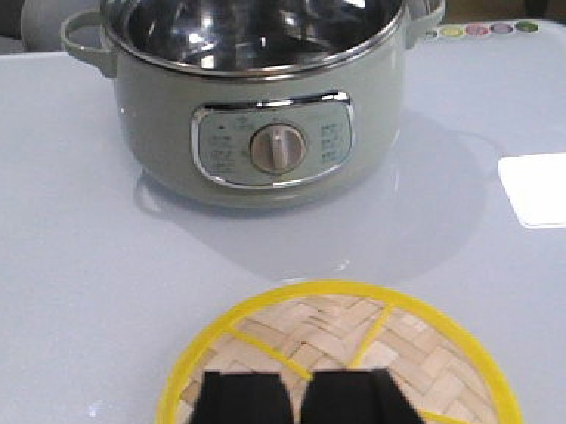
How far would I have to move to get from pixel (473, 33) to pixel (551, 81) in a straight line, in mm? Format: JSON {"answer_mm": 117}
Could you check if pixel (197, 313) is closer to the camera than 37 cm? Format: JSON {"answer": false}
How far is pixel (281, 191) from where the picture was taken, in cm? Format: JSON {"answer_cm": 56.2}
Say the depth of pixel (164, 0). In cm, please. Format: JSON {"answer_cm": 57.5}
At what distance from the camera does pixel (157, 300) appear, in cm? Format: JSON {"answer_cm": 53.8}
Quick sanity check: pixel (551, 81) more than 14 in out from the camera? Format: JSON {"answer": true}
